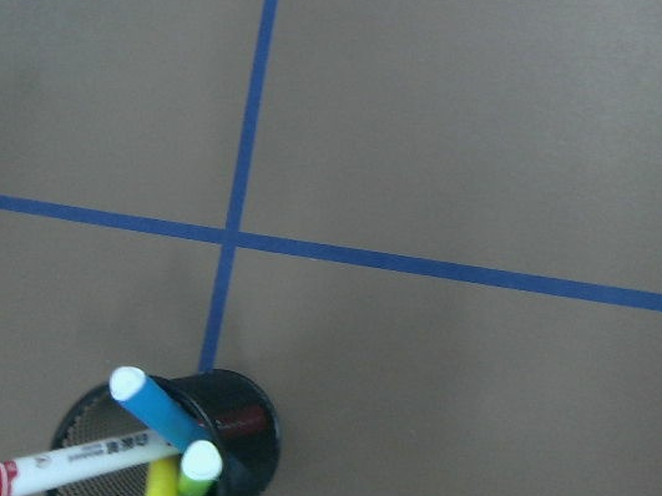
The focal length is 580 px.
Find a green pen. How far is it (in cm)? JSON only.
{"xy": [201, 465], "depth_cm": 25.9}
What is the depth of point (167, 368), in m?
0.362
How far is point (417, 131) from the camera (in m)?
0.368
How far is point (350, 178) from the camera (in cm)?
36.9
